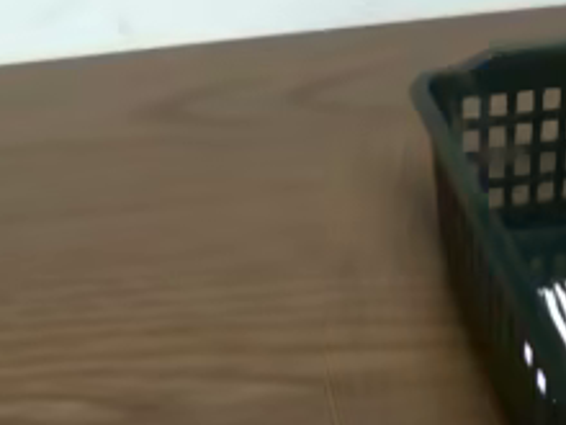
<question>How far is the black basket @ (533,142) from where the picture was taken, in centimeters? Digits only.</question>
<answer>36.9</answer>
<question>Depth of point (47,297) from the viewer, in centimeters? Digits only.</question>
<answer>39.2</answer>
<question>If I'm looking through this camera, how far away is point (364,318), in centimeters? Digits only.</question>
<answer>35.9</answer>
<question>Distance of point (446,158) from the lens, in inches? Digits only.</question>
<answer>12.2</answer>
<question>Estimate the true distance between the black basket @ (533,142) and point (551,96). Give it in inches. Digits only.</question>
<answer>0.9</answer>
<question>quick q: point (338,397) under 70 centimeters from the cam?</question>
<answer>Yes</answer>
